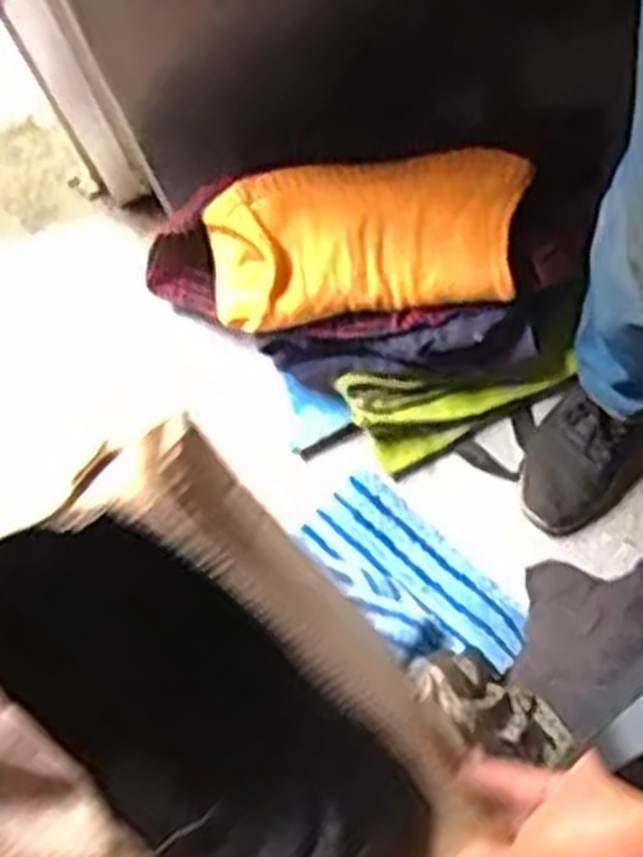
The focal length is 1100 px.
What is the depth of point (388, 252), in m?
1.020
